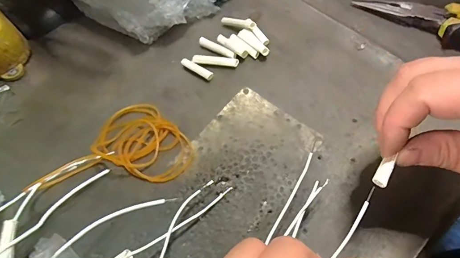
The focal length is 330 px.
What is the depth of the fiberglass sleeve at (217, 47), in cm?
32.3
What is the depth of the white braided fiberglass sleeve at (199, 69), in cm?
31.4
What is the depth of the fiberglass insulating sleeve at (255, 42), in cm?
32.5
